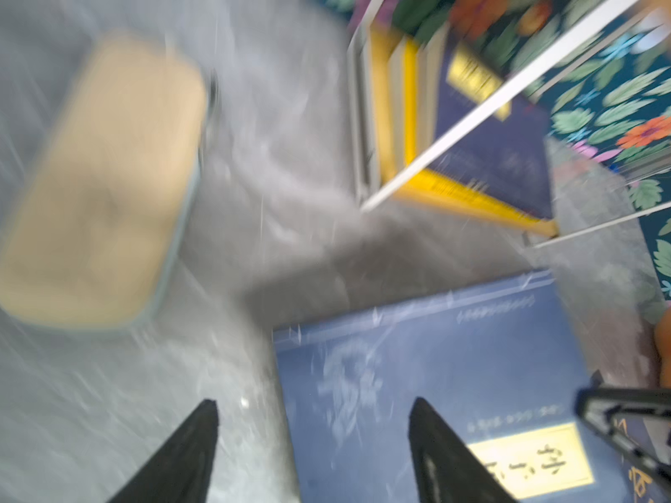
fingertip distance (the navy book at [479, 350]) ... 13 centimeters
jaw alignment to the pale yellow label at [538, 463] ... right: 13 centimeters / down: 9 centimeters
range to the pale yellow label at [538, 463] ... 17 centimeters
